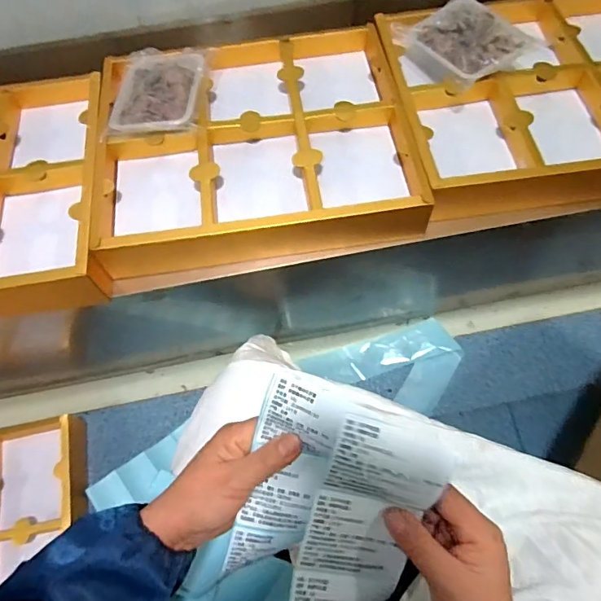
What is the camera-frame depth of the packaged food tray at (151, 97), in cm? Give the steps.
Opposite edges: (108, 135), (203, 54)
Physical span across the view ≈ 19.2 cm
Apparent span = √((203 − 108)² + (135 − 54)²) = 125 px
Focal length ≈ 470 px
Depth = focal length × physical span / apparent span = 470 × 19.2 / 125 = 72.2 cm
